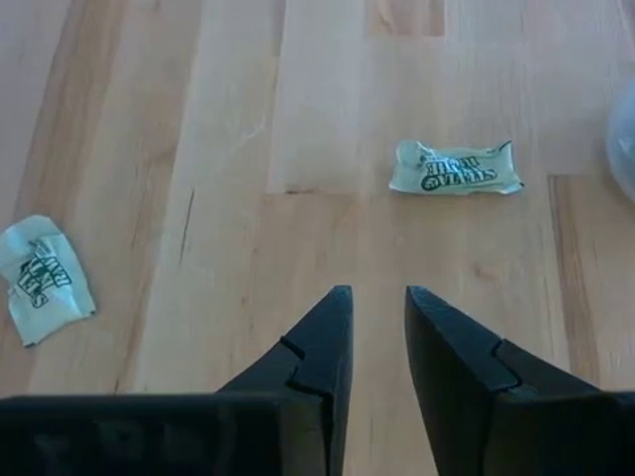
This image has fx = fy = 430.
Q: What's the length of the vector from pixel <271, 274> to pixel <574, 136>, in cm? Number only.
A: 15.6
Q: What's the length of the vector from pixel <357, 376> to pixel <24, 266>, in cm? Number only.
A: 15.2
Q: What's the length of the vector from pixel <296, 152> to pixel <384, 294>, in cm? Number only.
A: 7.9
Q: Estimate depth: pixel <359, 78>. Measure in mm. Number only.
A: 218
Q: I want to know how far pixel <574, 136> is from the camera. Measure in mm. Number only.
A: 196
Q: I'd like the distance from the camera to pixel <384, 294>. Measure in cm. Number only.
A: 18.2
